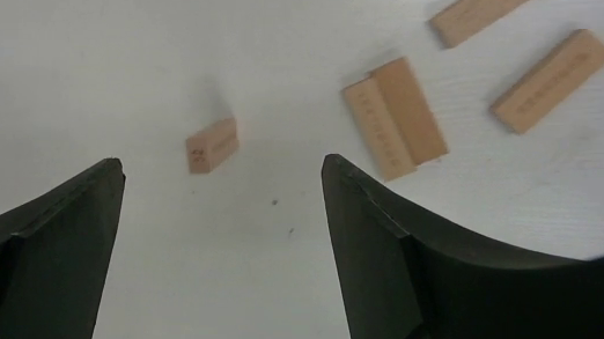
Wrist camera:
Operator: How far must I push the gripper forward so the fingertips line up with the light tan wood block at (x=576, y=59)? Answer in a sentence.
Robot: Along where the gripper points, the separation between its tips and the light tan wood block at (x=576, y=59) is 12.6 centimeters.
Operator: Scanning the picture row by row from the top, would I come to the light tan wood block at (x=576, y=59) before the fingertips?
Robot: Yes.
